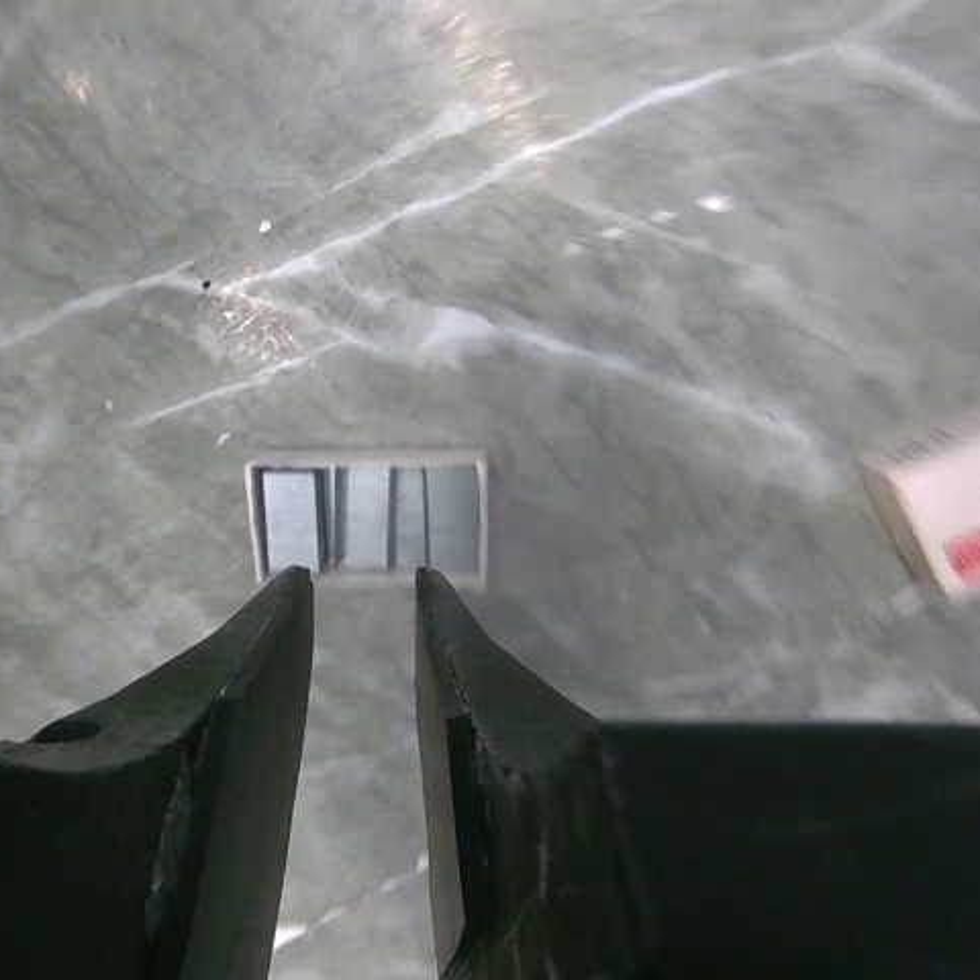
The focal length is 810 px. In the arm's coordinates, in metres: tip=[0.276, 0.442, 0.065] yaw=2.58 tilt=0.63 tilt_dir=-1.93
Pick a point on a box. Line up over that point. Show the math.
Box: pixel (948, 491)
Where the gripper would land: (392, 519)
Error right in the picture ≈ 0.114 m
Error up in the picture ≈ 0.015 m
Picture right, in the arm's axes = (cos(yaw), sin(yaw)) = (cos(2.58), sin(2.58)) = (-0.846, 0.533)
Picture up, in the arm's axes = (-sin(yaw), cos(yaw)) = (-0.533, -0.846)
Move = error right · picture right + error up · picture up = 0.114 · (-0.846, 0.533) + 0.015 · (-0.533, -0.846) = (-0.104, 0.048) m
New position = tip + move = (0.276, 0.442) + (-0.104, 0.048) = (0.172, 0.490) m
Length of the move = √((-0.104)² + 0.048²) = 0.115 m
Lined up before moving (within 0.02 m)? 0.115 ≥ 0.02, so no
